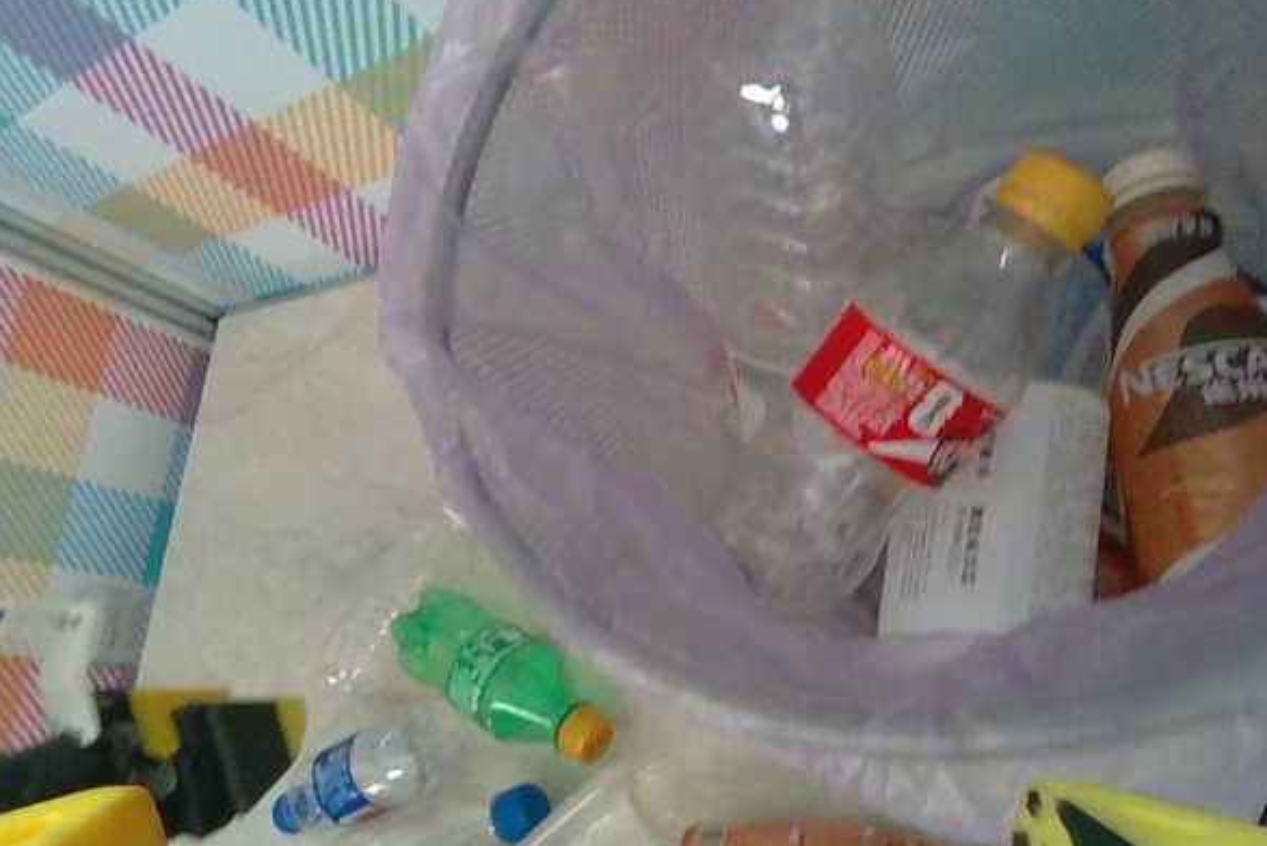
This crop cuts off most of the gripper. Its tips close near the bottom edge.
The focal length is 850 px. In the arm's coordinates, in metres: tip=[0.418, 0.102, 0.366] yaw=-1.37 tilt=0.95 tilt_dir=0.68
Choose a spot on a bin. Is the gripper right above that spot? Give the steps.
Bin: pixel (457, 453)
Going straight down, the gripper lands at: (1014, 816)
Gap right in the picture ≈ -0.081 m
Gap up in the picture ≈ 0.090 m
Picture right, in the arm's axes = (cos(yaw), sin(yaw)) = (cos(-1.37), sin(-1.37)) = (0.199, -0.980)
Picture up, in the arm's axes = (-sin(yaw), cos(yaw)) = (0.980, 0.199)
Move = gap right · picture right + gap up · picture up = -0.081 · (0.199, -0.980) + 0.090 · (0.980, 0.199) = (0.072, 0.097) m
New position = tip + move = (0.418, 0.102) + (0.072, 0.097) = (0.490, 0.199) m
Length of the move = √(0.072² + 0.097²) = 0.121 m
Lined up (within 0.02 m)? 0.121 ≥ 0.02, so no
